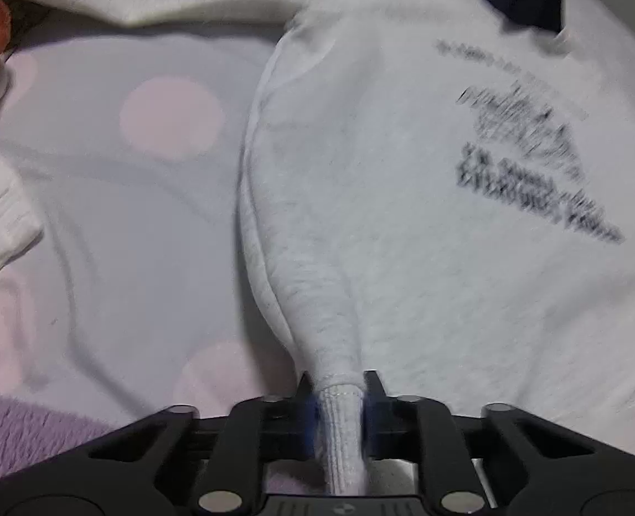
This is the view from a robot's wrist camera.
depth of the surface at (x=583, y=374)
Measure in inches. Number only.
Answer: 10.1
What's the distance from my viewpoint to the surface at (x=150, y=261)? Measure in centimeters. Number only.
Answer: 21.1
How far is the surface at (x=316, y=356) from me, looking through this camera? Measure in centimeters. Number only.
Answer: 14.1
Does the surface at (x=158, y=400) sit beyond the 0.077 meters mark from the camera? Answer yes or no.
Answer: yes
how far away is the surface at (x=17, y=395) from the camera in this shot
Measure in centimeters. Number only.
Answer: 16.1
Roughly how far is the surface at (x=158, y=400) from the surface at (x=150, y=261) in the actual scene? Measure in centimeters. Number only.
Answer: 7.4
